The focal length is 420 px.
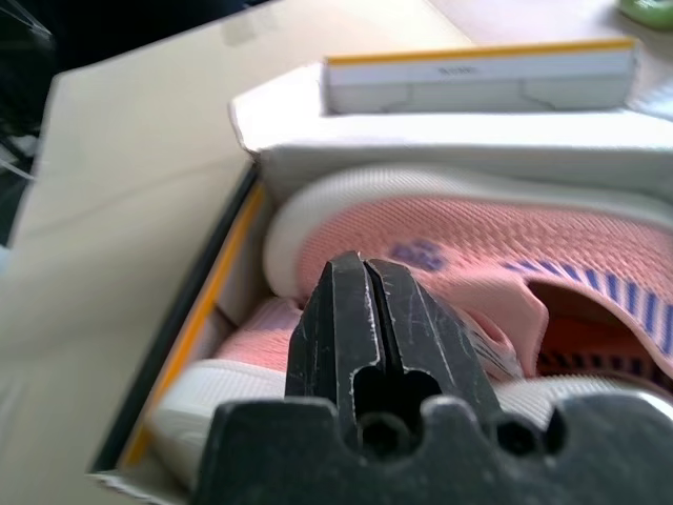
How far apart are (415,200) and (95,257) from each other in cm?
22.8

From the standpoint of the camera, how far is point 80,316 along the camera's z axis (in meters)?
0.249

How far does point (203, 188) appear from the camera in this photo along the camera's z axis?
280 millimetres

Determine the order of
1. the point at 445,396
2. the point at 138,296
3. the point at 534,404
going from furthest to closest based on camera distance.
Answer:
the point at 138,296
the point at 534,404
the point at 445,396

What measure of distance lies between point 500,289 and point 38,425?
0.769 feet

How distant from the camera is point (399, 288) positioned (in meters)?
0.080

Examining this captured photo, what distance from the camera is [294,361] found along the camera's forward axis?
0.073 metres

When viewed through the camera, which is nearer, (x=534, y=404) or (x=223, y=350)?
(x=534, y=404)

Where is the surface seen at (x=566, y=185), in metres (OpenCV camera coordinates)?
(0.083, -0.023, 0.146)

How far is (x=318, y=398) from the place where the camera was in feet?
0.201

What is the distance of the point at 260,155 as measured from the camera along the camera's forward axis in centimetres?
16.9

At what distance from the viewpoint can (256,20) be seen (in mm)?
416

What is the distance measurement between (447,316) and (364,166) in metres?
0.098

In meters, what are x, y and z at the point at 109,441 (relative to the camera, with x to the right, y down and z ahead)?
(-0.064, 0.055, 0.120)

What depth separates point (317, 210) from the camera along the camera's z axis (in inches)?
6.36

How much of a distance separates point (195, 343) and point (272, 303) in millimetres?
39

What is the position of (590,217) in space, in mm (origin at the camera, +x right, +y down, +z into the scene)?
(85, -11, 134)

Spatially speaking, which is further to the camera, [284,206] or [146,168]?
[146,168]

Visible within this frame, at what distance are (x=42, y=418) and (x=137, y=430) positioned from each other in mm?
138

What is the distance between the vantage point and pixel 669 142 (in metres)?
0.140

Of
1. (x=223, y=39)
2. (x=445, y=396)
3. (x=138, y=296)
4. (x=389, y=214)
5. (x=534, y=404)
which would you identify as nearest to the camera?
(x=445, y=396)

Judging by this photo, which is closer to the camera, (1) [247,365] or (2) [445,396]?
(2) [445,396]

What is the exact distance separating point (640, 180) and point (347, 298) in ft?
0.436
